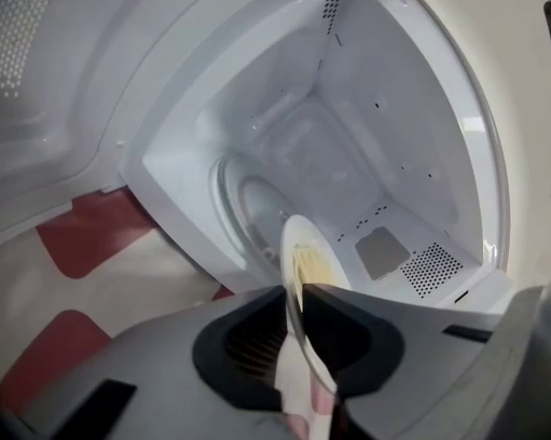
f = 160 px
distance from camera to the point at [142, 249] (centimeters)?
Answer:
10.7
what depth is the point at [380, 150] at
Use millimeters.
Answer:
227
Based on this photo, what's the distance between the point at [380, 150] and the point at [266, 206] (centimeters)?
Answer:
21.2
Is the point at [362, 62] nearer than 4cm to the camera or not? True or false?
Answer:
False
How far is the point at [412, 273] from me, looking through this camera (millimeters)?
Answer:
171
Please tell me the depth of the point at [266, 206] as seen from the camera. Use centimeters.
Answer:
20.8
